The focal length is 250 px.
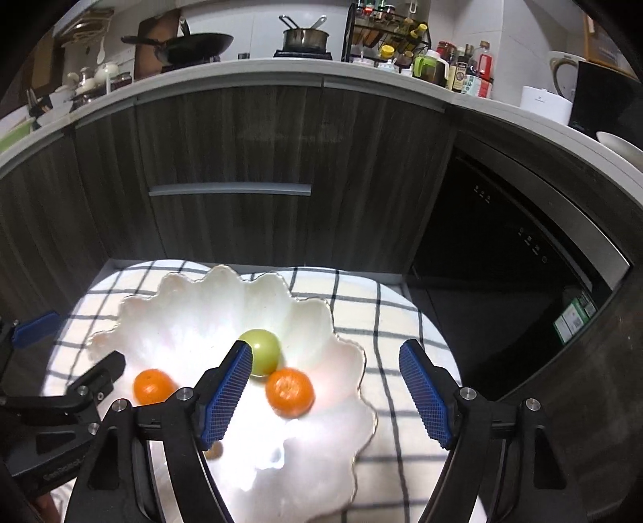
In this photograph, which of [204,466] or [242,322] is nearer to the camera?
[204,466]

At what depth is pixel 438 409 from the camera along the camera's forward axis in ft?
0.225

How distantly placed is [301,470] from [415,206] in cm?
80.2

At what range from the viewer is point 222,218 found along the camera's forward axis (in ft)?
2.585

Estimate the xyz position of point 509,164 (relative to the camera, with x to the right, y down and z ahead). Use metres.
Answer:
(0.389, -0.238, 0.374)

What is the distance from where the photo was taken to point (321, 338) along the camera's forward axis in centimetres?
24.0

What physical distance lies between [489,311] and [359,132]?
0.575 m

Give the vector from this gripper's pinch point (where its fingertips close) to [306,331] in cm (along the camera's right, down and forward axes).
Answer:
(-2.0, 2.0, 12.3)

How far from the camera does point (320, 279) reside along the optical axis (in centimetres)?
36.5

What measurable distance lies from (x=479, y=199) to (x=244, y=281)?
0.557m

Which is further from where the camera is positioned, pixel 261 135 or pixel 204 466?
pixel 261 135

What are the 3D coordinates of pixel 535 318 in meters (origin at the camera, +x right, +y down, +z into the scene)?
(0.381, 0.075, 0.323)

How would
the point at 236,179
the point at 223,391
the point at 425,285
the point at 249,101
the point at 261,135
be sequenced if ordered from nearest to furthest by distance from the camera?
the point at 223,391
the point at 249,101
the point at 261,135
the point at 236,179
the point at 425,285

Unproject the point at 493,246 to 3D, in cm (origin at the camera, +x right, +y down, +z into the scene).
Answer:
(37.6, -6.8, 45.9)

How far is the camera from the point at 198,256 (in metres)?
0.895

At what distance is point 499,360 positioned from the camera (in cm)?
41.2

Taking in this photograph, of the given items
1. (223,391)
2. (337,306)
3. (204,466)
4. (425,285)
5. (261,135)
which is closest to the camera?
(204,466)

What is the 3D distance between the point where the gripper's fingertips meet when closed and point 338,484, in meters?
0.115

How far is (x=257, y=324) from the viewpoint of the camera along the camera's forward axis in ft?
0.894

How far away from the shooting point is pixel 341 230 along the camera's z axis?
84.3 cm

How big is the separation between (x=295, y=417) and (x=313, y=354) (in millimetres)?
68

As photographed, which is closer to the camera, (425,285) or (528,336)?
(528,336)

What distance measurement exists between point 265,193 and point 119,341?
25.02 inches

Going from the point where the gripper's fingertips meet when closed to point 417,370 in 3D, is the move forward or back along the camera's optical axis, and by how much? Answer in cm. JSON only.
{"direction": "back", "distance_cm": 3.8}

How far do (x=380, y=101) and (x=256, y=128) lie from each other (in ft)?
1.162

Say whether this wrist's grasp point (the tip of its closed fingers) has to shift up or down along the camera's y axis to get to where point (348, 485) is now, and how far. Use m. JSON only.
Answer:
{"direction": "down", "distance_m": 0.109}

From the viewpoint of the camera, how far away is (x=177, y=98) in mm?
483
